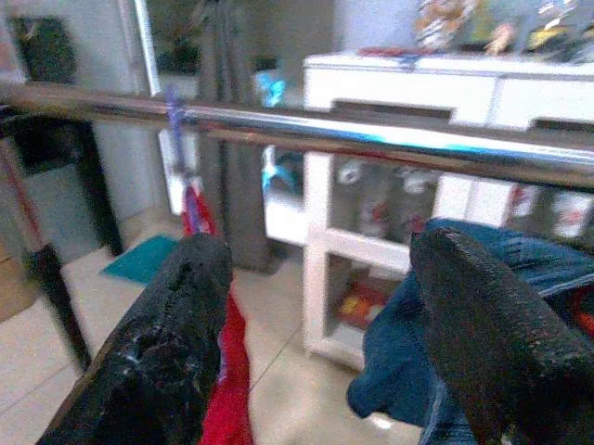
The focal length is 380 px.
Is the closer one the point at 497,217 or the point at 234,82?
the point at 497,217

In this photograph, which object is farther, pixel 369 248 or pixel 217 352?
pixel 369 248

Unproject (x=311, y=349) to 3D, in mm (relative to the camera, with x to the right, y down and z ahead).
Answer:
(41, 392, 1109)

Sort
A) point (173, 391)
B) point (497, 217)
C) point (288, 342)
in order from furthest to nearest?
point (288, 342) → point (497, 217) → point (173, 391)

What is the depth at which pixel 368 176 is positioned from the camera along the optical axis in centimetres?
80.6

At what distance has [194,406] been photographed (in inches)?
2.58

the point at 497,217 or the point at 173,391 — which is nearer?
the point at 173,391

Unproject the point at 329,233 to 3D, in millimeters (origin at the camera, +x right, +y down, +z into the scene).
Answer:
(76, 37, 905)

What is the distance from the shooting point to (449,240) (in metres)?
0.088

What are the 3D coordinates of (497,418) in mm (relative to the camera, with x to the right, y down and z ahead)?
(35, 36, 66)

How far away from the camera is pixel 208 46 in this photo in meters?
1.209

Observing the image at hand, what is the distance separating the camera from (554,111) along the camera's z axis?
0.540m

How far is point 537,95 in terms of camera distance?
54.1 cm

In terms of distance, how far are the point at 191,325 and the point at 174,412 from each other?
0.57 inches

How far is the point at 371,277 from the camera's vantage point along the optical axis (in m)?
0.974

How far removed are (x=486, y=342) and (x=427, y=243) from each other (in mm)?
33

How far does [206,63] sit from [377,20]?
1.830ft

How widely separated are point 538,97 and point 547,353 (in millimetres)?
606

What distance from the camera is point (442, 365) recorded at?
0.293 feet

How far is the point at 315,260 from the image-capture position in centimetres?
96.1

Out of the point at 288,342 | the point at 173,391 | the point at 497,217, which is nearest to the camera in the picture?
the point at 173,391

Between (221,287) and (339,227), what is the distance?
2.742 feet

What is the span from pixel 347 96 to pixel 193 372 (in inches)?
26.63
